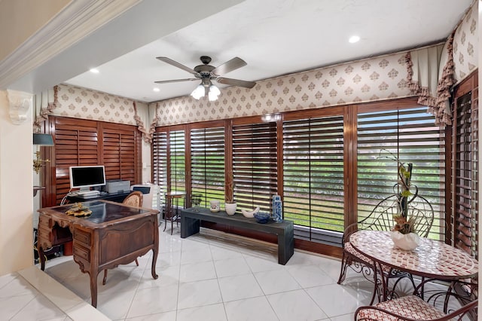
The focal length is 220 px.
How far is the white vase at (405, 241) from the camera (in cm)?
188.0
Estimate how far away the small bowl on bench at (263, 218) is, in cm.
318.9
